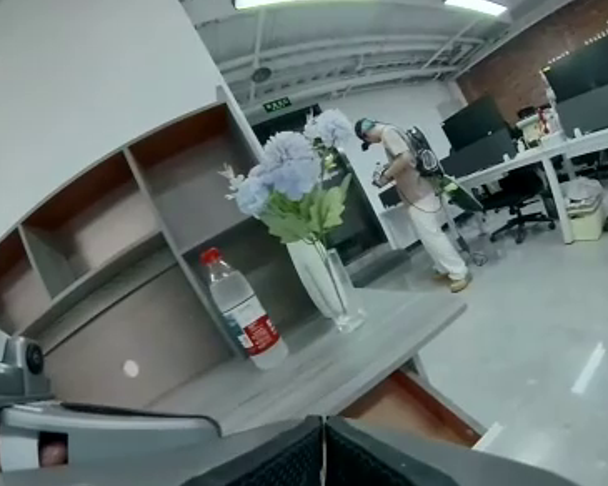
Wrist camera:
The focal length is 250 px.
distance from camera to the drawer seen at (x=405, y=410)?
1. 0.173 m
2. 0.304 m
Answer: 2. 0.304 m
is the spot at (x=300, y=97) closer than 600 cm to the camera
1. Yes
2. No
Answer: 1. Yes
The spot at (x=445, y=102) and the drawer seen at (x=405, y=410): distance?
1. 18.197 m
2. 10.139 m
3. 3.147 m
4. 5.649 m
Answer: 4. 5.649 m
